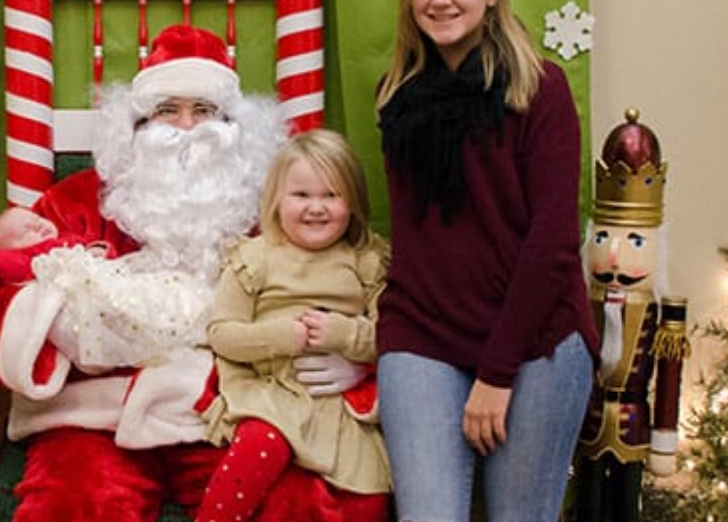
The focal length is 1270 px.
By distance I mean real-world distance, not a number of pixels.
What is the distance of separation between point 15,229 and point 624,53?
1663 mm

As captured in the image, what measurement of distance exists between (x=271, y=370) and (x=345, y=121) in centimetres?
78

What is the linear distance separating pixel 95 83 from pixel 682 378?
5.68 ft

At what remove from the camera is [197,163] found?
9.63 feet

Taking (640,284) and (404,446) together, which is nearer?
(404,446)

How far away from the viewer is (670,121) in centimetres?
342

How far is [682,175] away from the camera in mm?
3430

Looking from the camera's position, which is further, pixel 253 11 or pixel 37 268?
pixel 253 11

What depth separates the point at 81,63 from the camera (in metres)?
3.28

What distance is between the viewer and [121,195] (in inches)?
117

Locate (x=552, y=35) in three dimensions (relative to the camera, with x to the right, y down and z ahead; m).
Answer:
(0.47, -0.56, 3.13)

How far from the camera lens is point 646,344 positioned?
116 inches

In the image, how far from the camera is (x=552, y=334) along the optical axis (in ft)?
7.91

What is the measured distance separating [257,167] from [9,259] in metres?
0.63

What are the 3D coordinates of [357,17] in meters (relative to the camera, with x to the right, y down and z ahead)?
(-0.01, -0.60, 3.10)

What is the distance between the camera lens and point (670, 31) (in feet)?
11.1

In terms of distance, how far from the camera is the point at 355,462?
2583 mm

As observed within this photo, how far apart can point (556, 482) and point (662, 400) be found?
2.14 ft

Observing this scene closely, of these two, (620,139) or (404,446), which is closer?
(404,446)

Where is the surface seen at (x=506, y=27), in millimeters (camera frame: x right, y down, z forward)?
(279, -459, 2483)

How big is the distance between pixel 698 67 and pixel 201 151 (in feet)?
4.53
